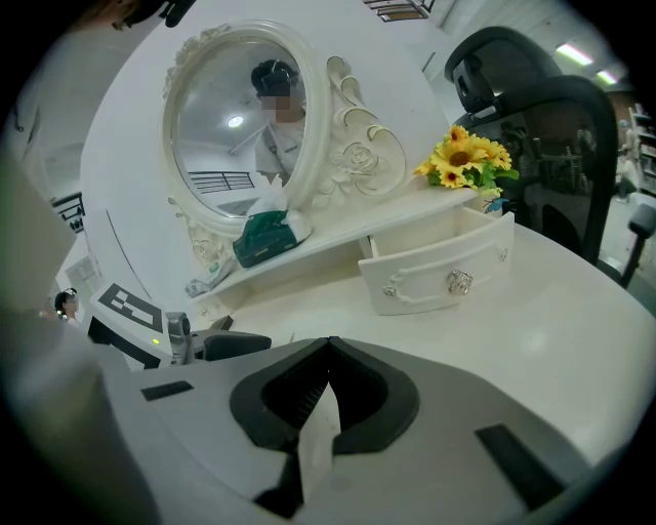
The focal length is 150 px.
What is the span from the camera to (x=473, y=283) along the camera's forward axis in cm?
11.9

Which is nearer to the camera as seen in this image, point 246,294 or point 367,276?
point 367,276

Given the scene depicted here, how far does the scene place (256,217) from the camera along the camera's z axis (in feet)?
0.877

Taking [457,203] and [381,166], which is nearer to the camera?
[457,203]

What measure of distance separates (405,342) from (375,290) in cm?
6.1

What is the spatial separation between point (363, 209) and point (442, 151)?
0.180 metres

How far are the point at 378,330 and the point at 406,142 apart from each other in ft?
1.188

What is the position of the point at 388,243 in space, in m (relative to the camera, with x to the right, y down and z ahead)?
(0.087, -0.027, 0.217)

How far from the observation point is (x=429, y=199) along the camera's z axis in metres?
0.198

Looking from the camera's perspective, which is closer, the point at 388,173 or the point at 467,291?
the point at 467,291

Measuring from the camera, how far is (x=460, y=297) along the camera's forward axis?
0.422 feet

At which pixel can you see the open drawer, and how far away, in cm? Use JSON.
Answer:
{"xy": [436, 270], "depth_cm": 12.5}

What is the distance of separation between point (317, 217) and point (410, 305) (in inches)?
10.27

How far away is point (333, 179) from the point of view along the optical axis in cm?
29.3

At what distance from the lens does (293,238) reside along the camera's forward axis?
0.271 m

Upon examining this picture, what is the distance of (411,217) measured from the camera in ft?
0.583

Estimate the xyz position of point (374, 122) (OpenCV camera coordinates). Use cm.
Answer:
(8.6, -26.3, 22.8)

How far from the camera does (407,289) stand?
0.143 metres
